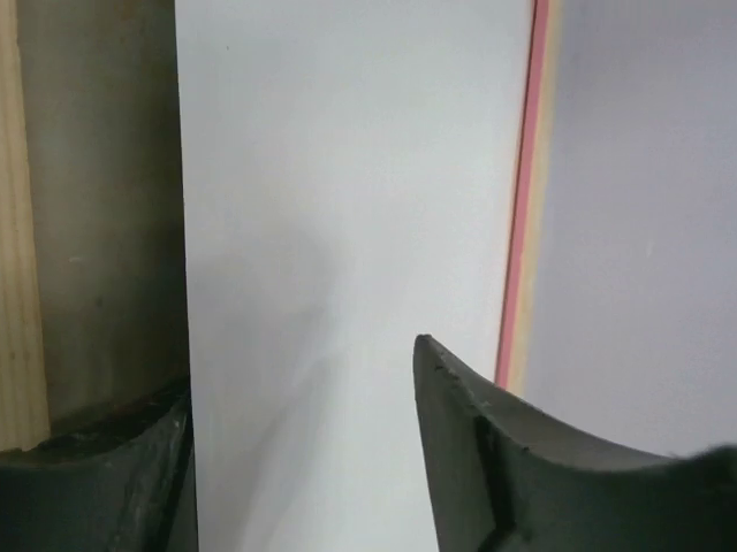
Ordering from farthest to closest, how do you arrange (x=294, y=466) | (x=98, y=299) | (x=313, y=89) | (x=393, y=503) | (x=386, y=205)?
1. (x=393, y=503)
2. (x=386, y=205)
3. (x=294, y=466)
4. (x=313, y=89)
5. (x=98, y=299)

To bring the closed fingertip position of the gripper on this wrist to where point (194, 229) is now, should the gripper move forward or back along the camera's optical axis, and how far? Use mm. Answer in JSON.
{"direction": "back", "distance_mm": 18}

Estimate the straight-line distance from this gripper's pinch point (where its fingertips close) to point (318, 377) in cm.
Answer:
5.2

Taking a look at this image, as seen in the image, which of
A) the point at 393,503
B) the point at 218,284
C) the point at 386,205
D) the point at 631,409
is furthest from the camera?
the point at 631,409

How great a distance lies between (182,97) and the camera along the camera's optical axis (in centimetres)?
12.2

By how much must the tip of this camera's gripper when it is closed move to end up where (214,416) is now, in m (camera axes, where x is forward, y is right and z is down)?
(-0.043, -0.022, 0.009)

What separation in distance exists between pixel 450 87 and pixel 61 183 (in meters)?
0.204

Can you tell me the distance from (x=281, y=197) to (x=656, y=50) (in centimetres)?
39.4

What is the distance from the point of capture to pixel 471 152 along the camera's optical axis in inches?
11.44

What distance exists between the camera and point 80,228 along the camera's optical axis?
0.358 feet

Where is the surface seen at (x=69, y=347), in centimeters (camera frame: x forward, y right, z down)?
(11.1, -6.9, 1.7)

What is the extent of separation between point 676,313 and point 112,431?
474mm

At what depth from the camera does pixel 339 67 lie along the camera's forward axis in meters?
0.179

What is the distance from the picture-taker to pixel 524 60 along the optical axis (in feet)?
1.122

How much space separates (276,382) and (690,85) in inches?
16.31

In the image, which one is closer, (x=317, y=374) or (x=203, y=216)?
(x=203, y=216)

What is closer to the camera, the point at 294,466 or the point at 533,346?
the point at 294,466

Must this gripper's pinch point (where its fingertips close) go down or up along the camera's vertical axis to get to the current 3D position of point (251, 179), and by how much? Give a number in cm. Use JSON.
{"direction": "up", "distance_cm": 5.1}

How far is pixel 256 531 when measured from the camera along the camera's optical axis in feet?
0.574

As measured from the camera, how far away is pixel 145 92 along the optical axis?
0.388 ft

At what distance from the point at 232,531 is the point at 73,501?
130 millimetres

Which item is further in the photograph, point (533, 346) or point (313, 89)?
point (533, 346)

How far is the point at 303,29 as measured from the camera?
15.9 centimetres

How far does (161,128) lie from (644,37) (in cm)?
43.2

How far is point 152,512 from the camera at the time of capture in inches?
2.81

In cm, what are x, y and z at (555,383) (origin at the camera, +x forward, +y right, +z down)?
(50.4, 18.6, 10.8)

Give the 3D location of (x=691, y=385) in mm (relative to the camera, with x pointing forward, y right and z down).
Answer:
(443, 281, 96)
